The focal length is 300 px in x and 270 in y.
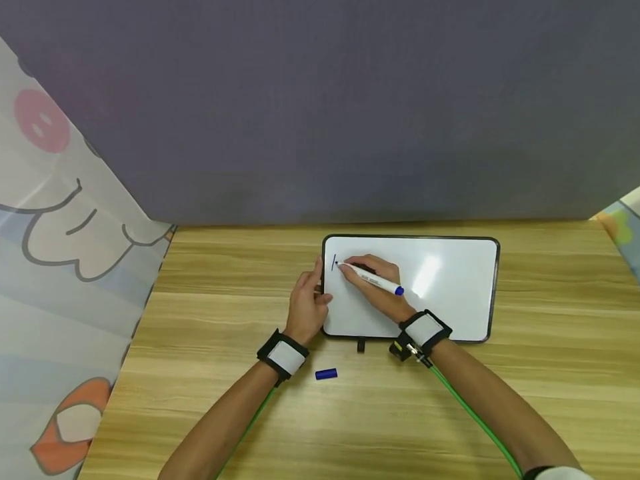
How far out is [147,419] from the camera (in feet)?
1.65

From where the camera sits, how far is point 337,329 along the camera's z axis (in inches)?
21.28

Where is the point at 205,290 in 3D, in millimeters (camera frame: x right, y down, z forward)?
(-242, 118, 625)

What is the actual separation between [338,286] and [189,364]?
0.32 m

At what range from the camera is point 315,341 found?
1.797 feet

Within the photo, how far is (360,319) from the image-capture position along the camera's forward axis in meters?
0.54

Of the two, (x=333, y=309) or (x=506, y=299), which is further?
(x=506, y=299)

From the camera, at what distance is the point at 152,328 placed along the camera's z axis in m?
0.58

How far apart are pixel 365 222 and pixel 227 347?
41.2cm

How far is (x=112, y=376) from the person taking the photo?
52.6 cm

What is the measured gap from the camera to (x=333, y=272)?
542 millimetres

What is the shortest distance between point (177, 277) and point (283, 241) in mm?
246

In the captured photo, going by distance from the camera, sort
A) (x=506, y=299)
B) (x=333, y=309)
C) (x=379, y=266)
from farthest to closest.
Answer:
(x=506, y=299), (x=333, y=309), (x=379, y=266)

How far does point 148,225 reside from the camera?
0.61 metres

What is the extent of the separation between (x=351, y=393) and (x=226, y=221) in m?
0.47

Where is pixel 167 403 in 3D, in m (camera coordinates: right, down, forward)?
(-0.263, 0.312, 0.510)

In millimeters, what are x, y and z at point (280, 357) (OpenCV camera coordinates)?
(-56, 186, 426)

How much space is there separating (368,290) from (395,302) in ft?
0.15

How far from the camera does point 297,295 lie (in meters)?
0.48

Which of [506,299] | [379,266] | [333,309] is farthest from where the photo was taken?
[506,299]

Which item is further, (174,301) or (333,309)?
(174,301)

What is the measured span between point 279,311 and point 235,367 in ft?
0.44
